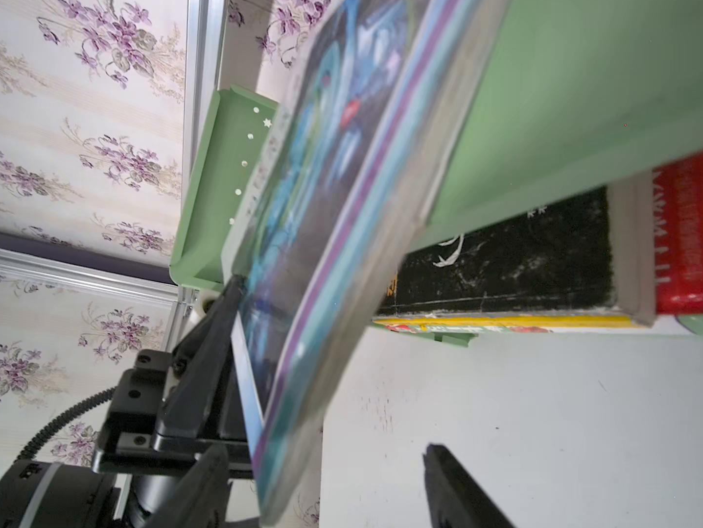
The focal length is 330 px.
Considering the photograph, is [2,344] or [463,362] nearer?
[463,362]

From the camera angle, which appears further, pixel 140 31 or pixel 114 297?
pixel 114 297

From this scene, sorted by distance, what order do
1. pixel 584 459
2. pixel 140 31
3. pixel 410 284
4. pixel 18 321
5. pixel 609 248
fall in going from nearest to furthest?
pixel 609 248 → pixel 410 284 → pixel 584 459 → pixel 140 31 → pixel 18 321

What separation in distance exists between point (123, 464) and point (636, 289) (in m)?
0.251

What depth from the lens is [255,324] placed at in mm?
148

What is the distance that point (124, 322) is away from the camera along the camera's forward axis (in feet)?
2.381

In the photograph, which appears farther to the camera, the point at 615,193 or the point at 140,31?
the point at 140,31

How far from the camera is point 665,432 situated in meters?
0.253

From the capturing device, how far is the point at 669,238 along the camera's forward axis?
145 mm

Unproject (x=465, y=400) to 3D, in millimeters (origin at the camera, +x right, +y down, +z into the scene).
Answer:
(138, 158, 418)

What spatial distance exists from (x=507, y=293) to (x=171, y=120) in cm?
49.4

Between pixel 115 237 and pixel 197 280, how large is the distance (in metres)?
0.581

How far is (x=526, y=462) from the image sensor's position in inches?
13.10

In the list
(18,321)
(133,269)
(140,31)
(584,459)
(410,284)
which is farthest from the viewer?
(133,269)

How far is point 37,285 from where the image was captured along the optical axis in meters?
0.673

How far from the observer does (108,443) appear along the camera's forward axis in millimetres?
167

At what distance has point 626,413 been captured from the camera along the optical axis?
274 millimetres

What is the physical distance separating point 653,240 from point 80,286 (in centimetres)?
93.7

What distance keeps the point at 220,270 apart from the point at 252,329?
180 mm

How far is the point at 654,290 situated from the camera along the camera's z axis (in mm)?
144

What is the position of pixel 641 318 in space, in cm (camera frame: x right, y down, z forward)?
(11.1, 2.0, 13.8)

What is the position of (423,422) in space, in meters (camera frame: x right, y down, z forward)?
(0.100, 0.212, 0.475)

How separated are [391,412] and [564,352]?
0.978ft
